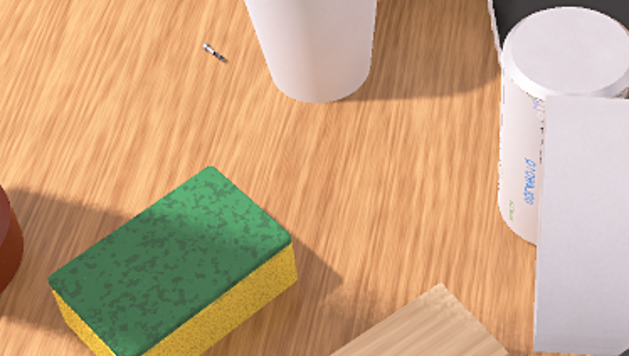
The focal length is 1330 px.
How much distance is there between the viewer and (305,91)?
2.535 feet

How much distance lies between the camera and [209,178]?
70.0 centimetres

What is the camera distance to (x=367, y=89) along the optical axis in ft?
2.574

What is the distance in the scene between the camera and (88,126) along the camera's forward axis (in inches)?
30.90

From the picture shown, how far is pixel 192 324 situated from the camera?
65.6cm

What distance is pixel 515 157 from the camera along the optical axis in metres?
0.657

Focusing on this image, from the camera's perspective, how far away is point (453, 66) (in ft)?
2.594
